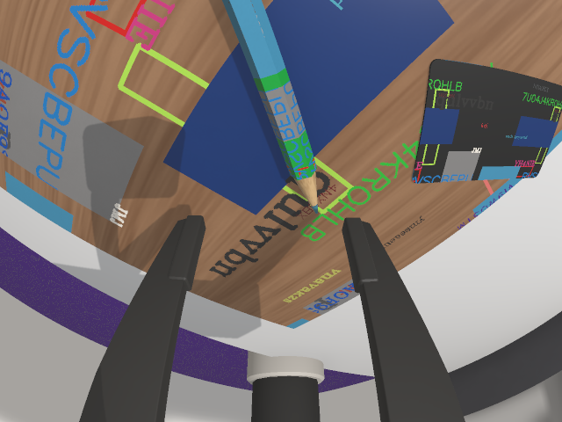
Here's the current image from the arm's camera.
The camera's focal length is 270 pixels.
1. Range to the card at (485, 124)?
3.4 inches.
2. Range to the spot at pixel (51, 48)?
2.5 inches.
3. Range to the spot at pixel (471, 88)?
3.0 inches.
